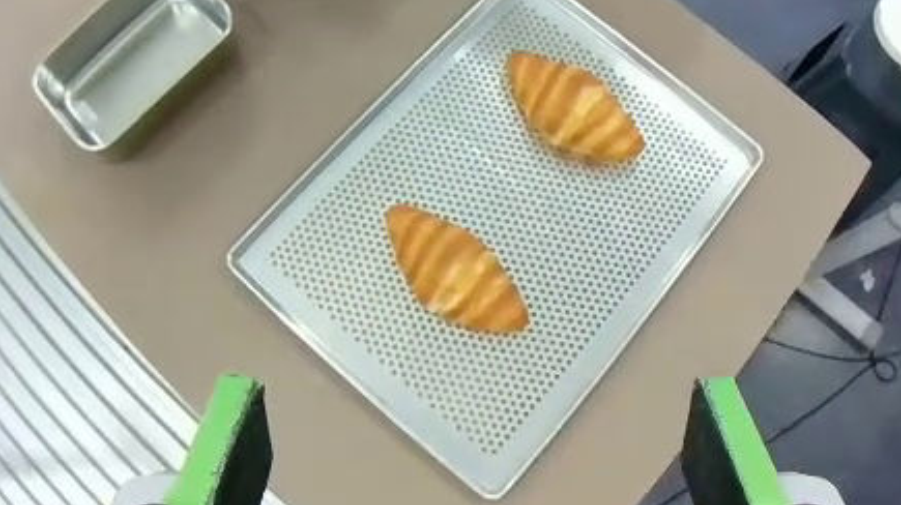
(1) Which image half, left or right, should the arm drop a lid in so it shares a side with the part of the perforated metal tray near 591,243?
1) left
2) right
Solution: 2
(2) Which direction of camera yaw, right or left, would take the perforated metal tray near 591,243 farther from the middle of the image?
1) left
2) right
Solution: 1
